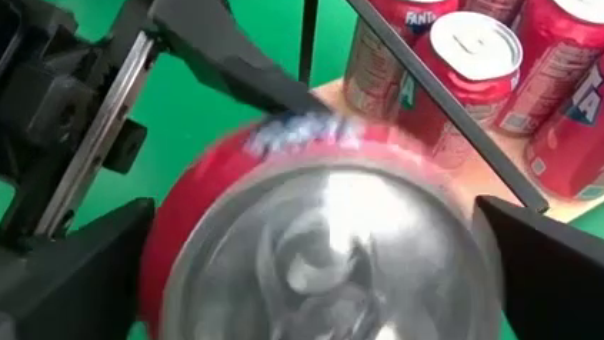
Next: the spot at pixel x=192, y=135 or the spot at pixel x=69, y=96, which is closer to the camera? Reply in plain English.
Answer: The spot at pixel x=69, y=96 is nearer.
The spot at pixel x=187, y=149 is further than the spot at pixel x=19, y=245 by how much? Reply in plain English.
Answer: It's 27.5 centimeters deeper.
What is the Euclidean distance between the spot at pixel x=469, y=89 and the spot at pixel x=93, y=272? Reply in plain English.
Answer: The distance is about 23.7 centimeters.
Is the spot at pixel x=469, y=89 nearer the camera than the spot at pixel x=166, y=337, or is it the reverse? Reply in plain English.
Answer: Should be the spot at pixel x=166, y=337.
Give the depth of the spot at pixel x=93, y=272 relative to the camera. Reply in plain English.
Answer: Close to 7.5 centimeters.
